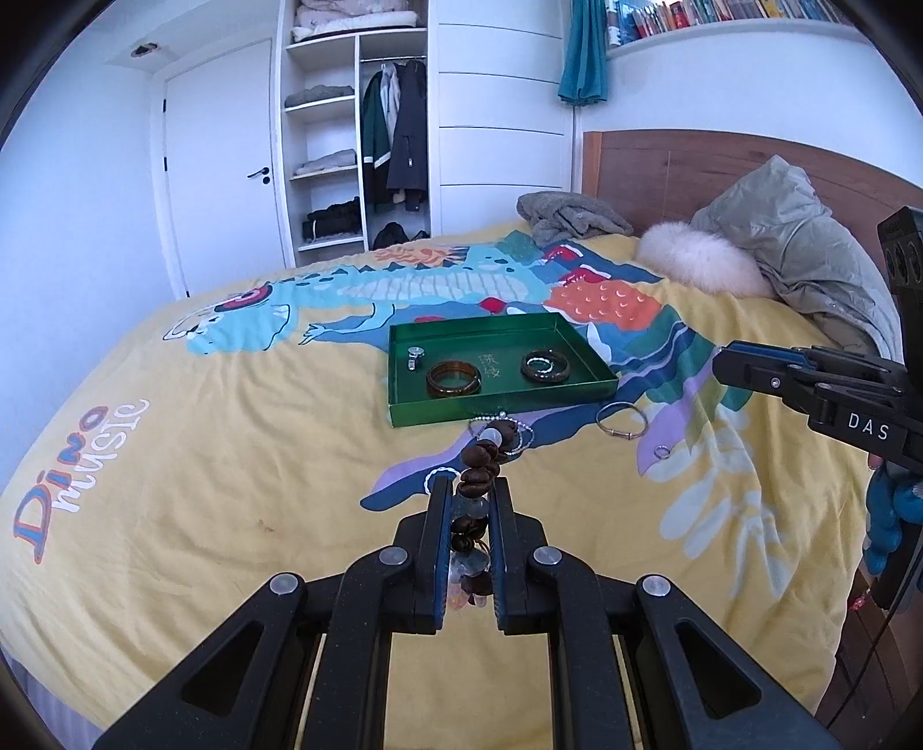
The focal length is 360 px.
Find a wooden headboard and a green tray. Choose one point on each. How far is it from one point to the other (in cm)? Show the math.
Wooden headboard: pixel (652, 175), depth ≈ 95.9 cm
Green tray: pixel (495, 342), depth ≈ 58.9 cm
Difference in the image plane ≈ 90.9 cm
Depth difference = 95.9 - 58.9 = 37.0 cm
Straight-line distance = √(difference in the image plane² + depth difference²) = √(90.9² + 37.0²) = 98.1 cm
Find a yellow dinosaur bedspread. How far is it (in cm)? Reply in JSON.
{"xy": [232, 449], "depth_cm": 37.8}
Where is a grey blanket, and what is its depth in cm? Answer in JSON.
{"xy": [555, 214], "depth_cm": 93.8}
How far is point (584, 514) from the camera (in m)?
0.317
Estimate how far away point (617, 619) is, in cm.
6.3
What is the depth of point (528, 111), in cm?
131.3
